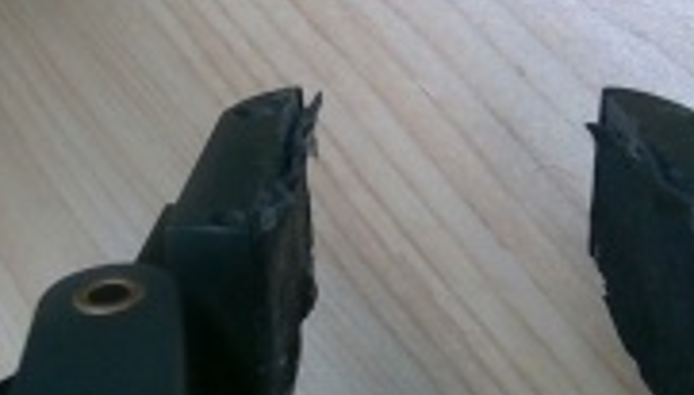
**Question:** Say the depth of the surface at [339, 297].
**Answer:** 0.153 m.

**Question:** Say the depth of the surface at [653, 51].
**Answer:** 0.139 m.

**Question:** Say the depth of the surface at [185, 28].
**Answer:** 0.180 m.

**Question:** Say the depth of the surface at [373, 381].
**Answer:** 0.148 m.

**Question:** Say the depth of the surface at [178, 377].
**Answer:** 0.065 m.

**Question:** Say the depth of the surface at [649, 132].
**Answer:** 0.084 m.

